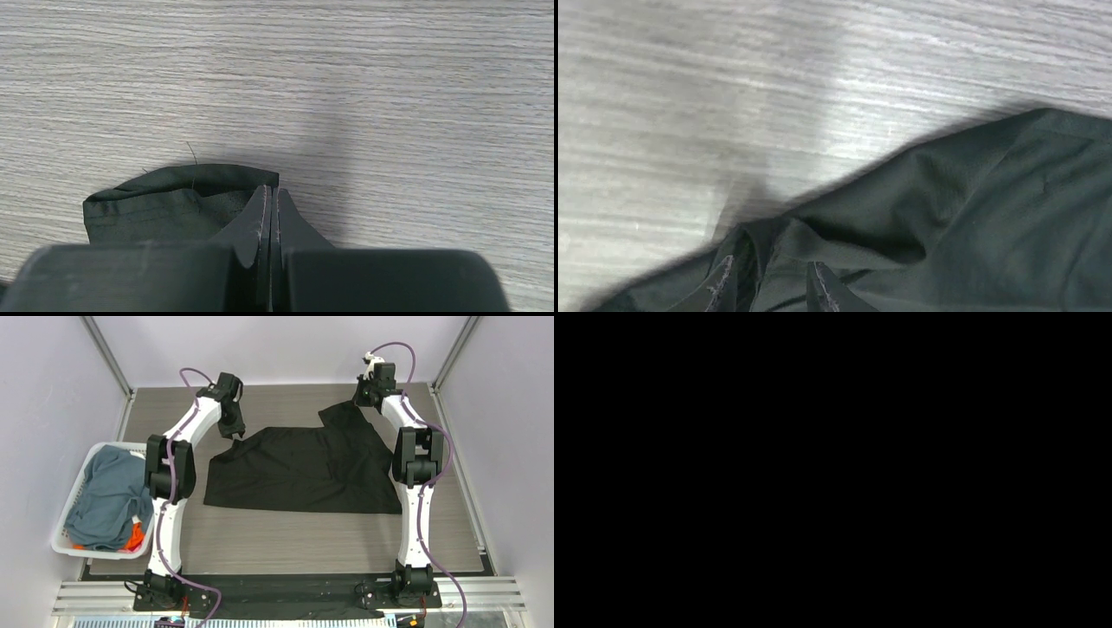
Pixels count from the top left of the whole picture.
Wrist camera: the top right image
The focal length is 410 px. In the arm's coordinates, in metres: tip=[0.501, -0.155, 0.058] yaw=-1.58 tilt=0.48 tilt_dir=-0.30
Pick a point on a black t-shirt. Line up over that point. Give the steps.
Black t-shirt: pixel (994, 236)
Going straight down, the gripper lands at: (763, 226)
Error right in the image ≈ 0.114 m
Error up in the image ≈ -0.013 m
Image right, in the arm's axes = (cos(yaw), sin(yaw)) = (cos(-1.58), sin(-1.58)) = (-0.009, -1.000)
Image up, in the arm's axes = (-sin(yaw), cos(yaw)) = (1.000, -0.009)
Move = error right × image right + error up × image up = 0.114 × (-0.009, -1.000) + (-0.013) × (1.000, -0.009) = (-0.014, -0.114) m
New position = tip + move = (0.501, -0.155) + (-0.014, -0.114) = (0.487, -0.269) m
Length of the move = √((-0.014)² + (-0.114)²) = 0.115 m
Lined up before the move (within 0.02 m)? 0.115 ≥ 0.02, so no
